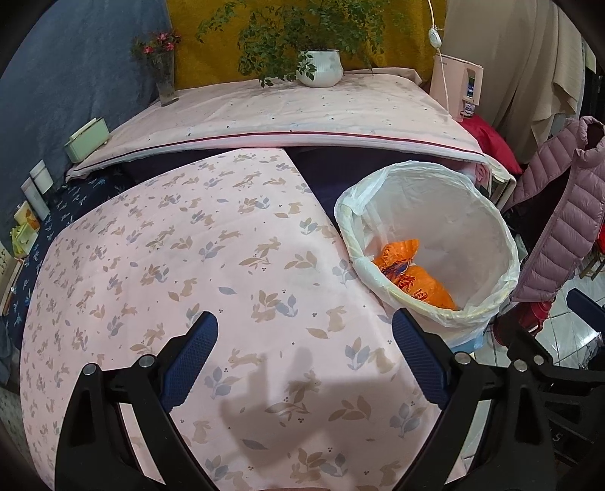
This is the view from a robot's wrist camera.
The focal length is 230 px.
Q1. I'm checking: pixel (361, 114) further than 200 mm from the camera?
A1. yes

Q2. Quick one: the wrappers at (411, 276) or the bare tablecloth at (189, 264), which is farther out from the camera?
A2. wrappers

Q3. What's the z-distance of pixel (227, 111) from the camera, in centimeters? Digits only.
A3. 54

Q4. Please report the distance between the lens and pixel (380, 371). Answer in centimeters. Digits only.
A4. 17

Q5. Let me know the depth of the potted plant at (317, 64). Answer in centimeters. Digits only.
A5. 58

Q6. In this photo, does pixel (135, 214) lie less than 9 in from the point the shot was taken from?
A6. no

